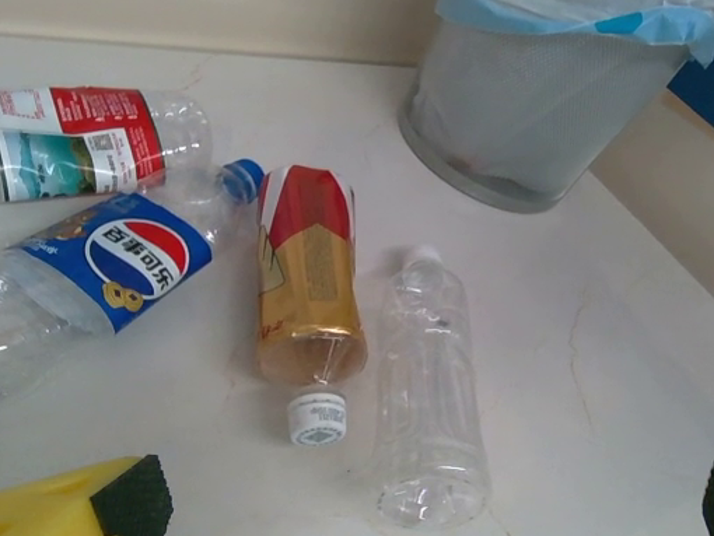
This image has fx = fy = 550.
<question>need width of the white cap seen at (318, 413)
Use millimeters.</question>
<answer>Looks like 30 millimeters.</answer>
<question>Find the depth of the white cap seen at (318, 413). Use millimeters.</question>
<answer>283 millimeters.</answer>
